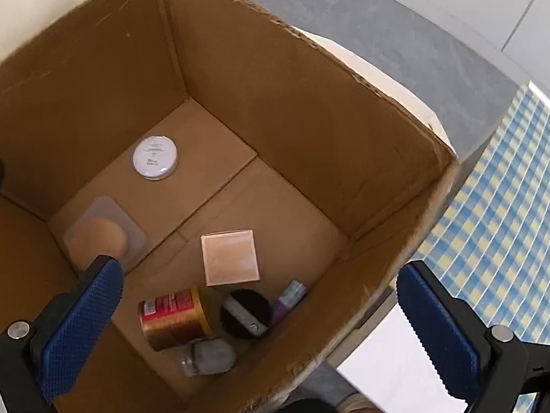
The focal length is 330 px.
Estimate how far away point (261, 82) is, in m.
0.280
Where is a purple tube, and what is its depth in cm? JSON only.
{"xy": [288, 297], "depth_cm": 31.8}
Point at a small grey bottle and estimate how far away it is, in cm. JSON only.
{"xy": [209, 355], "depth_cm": 29.5}
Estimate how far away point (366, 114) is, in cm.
20.8
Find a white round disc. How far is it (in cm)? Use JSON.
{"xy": [156, 158], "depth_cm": 38.5}
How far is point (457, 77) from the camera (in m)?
0.986
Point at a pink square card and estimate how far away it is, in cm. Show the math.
Location: (230, 256)
Endpoints: (203, 261), (256, 254)
Size in the image = √((256 - 203)² + (261 - 254)²) = 53 px
Actual size ≈ 5.2 cm
Distance from the camera = focal length · actual size / size in the image = 330 · 5.2 / 53 = 32.4 cm
